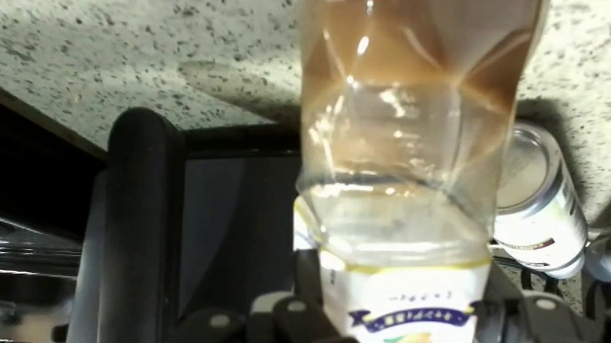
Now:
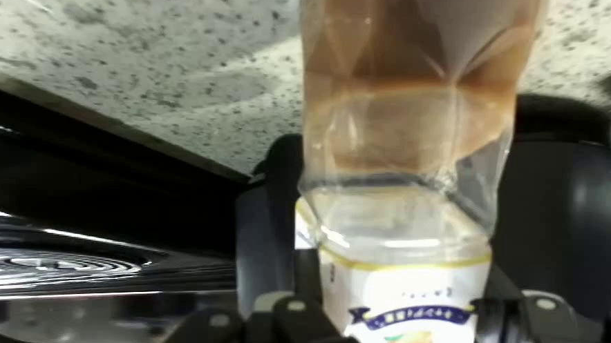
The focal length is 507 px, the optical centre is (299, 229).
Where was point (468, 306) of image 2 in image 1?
moved
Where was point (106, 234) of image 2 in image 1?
out of view
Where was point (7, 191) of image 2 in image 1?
out of view
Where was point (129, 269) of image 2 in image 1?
out of view
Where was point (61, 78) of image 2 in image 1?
out of view
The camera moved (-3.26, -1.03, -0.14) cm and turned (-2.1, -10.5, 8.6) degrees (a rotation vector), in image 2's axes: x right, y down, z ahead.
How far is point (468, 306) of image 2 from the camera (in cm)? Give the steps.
Same point in image 1: it moved, so can't triangulate
Depth by eye ≈ 14.7 cm
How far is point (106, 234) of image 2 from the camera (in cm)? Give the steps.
Same point in image 1: out of view, so can't triangulate
Depth by eye ≈ 31.3 cm
